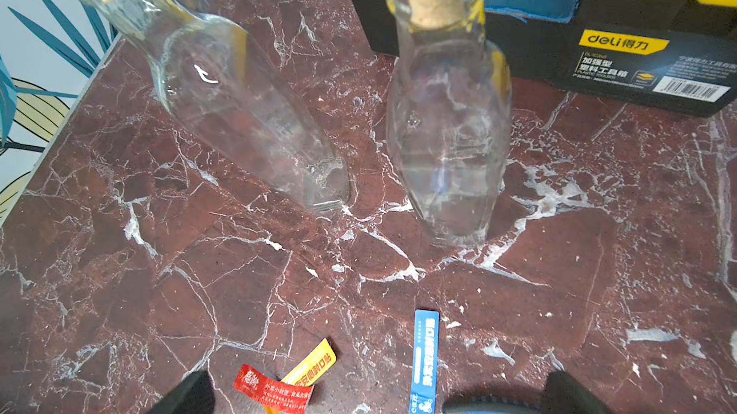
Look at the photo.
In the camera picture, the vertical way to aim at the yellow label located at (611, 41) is up.
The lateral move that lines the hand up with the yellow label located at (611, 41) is 17.8 centimeters to the right.
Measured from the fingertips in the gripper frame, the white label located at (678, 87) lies 23.9 centimeters to the right, 4.1 centimeters up and 21.5 centimeters forward.
